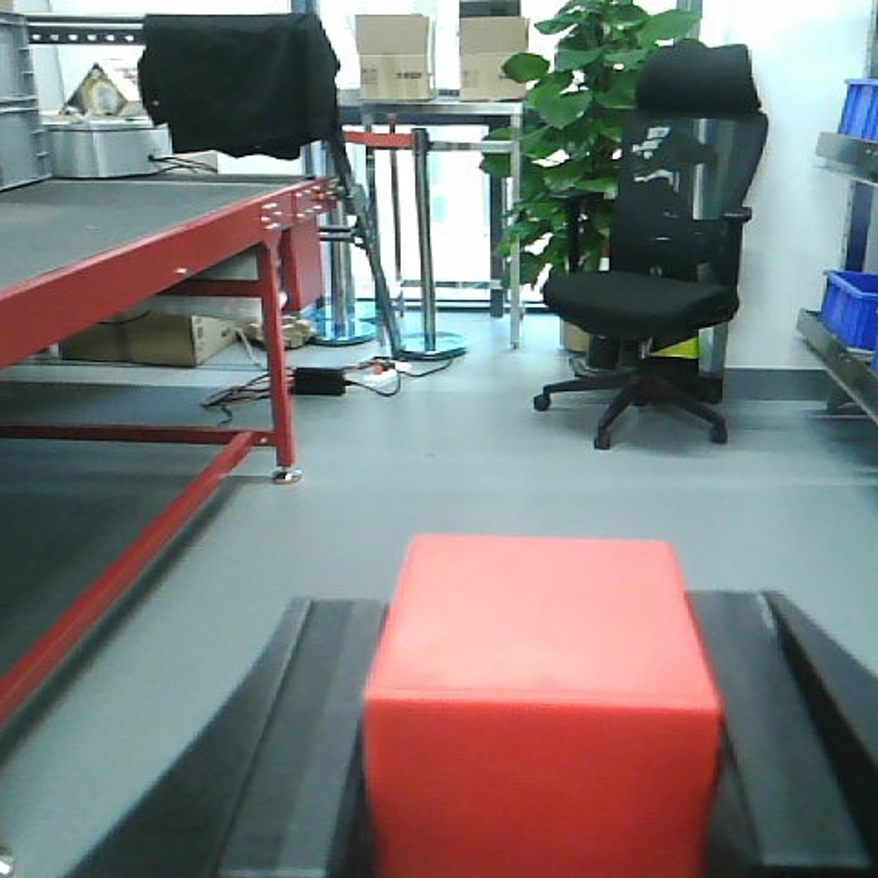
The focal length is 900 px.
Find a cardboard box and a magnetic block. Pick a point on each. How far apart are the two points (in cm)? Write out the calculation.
Cardboard box: at (397, 72), depth ≈ 334.0 cm
Magnetic block: at (544, 703), depth ≈ 8.0 cm
Gap across the image ≈ 134.8 cm
Depth gap = 334.0 − 8.0 = 326.0 cm
Total distance = √(gap across the image² + depth gap²) = √(134.8² + 326.0²) = 352.8 cm
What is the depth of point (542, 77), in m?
3.304
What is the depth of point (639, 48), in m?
3.264
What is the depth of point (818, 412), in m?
2.956
